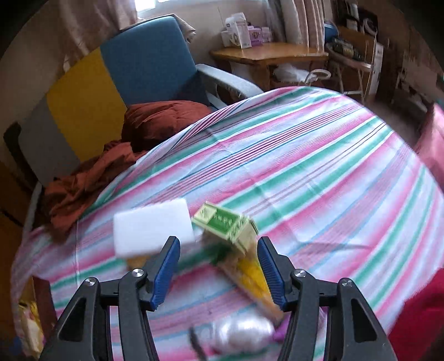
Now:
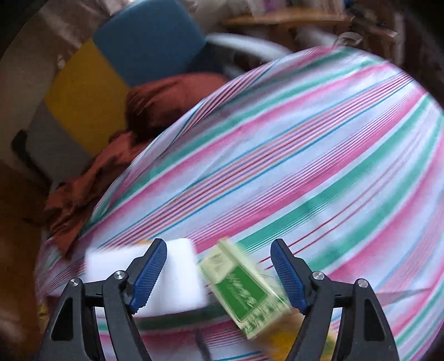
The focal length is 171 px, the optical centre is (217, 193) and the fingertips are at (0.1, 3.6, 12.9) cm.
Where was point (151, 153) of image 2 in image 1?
[152, 156]
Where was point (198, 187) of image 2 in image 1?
[188, 179]
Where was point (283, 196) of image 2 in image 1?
[242, 184]
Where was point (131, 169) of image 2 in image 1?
[135, 167]
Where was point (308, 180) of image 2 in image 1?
[259, 175]
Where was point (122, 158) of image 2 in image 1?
[129, 157]
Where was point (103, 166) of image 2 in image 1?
[114, 161]
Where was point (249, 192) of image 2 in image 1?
[221, 182]
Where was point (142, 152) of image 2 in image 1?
[144, 155]
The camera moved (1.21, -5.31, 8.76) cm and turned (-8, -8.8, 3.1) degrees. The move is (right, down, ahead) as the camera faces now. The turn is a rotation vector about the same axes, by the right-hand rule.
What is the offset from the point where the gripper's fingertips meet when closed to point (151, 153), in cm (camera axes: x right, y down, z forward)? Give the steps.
In image 1: (152, 156)
Lens distortion: small
With the camera's turn undone = (152, 156) rotated by (8, 8.8, -3.1) degrees = (176, 135)
Disparity in x = 176 - 151 = 25 px
Pixels from centre = 176 - 217 = -41 px
Depth = (focal length * move right - pixels from centre * move ahead) / disparity = (171 * 1.21 - (-41) * 8.76) / 25 = (206.91 - (-359.16)) / 25 = 566.07 / 25 = 22.6 cm
Right of the camera ≈ -9.5 cm
Down from the camera ≈ -5.8 cm
From the fingertips = (right, down, depth) - fingertips = (-9.5, -5.8, 22.6) - (0.1, 3.6, 12.9) = (-9.6, -9.4, 9.7) cm
Between the fingers? no
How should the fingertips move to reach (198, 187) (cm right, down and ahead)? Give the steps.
In image 1: (188, 179)
Lens distortion: small
With the camera's turn undone = (188, 179) rotated by (8, 8.8, -3.1) degrees = (213, 156)
Disparity in y = 156 - 187 = -31 px
Pixels from centre = 156 - 193 = -37 px
Depth = (focal length * move down - pixels from centre * move ahead) / disparity = (171 * (-5.31) - (-37) * 8.76) / (-31) = (-908.01 - (-324.12)) / (-31) = -583.89 / (-31) = 18.8 cm
Right of the camera = (x - centre x) * depth / focal length = (198 - 217) * 18.8 / 171 = -2.1 cm
Down from the camera = (y - centre y) * depth / focal length = (187 - 193) * 18.8 / 171 = -0.7 cm
From the fingertips = (right, down, depth) - fingertips = (-2.1, -0.7, 18.8) - (0.1, 3.6, 12.9) = (-2.2, -4.3, 5.9) cm
Between the fingers? no
